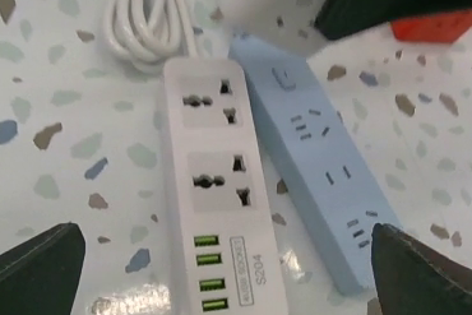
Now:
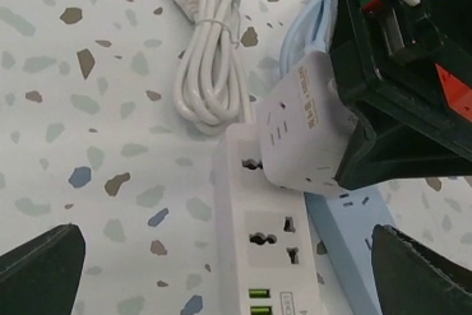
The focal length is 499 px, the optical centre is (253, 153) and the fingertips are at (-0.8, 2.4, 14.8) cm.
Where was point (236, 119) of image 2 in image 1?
[178, 52]
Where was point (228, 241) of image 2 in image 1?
[172, 187]
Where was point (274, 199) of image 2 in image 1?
[222, 137]
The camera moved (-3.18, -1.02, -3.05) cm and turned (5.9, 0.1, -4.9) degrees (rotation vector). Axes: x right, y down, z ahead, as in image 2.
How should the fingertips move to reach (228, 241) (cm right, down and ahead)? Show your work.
Match in image 1: (172, 187)
Lens distortion: small
Without the rotation = (172, 187) rotated by (-5.9, -0.1, 4.9) degrees = (165, 232)
Parallax in x = 165 - 228 = -63 px
Pixels from centre = 165 - 253 = -88 px
Depth = (focal length × move right - pixels from centre × move ahead) / parallax = (499 × (-3.18) - (-88) × (-3.05)) / (-63) = (-1586.82 - 268.4) / (-63) = -1855.22 / (-63) = 29.4 cm
Right of the camera = (x - centre x) × depth / focal length = (228 - 253) × 29.4 / 499 = -1.5 cm
Down from the camera = (y - centre y) × depth / focal length = (241 - 153) × 29.4 / 499 = 5.2 cm
From the fingertips = (right, down, depth) - fingertips = (-1.5, 5.2, 29.4) - (-0.8, 2.4, 14.8) = (-0.7, 2.8, 14.6) cm
If I closed now, would that point be between the fingertips? no
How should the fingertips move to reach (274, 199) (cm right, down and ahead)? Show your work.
Match in image 1: (222, 137)
Lens distortion: small
Without the rotation = (222, 137) rotated by (-5.9, -0.1, 4.9) degrees = (220, 186)
Parallax in x = 220 - 274 = -54 px
Pixels from centre = 220 - 253 = -33 px
Depth = (focal length × move right - pixels from centre × move ahead) / parallax = (499 × (-3.18) - (-33) × (-3.05)) / (-54) = (-1586.82 - 100.65) / (-54) = -1687.47 / (-54) = 31.2 cm
Right of the camera = (x - centre x) × depth / focal length = (274 - 253) × 31.2 / 499 = 1.3 cm
Down from the camera = (y - centre y) × depth / focal length = (199 - 153) × 31.2 / 499 = 2.9 cm
From the fingertips = (right, down, depth) - fingertips = (1.3, 2.9, 31.2) - (-0.8, 2.4, 14.8) = (2.1, 0.5, 16.4) cm
If I closed now, would that point be between the fingertips? no
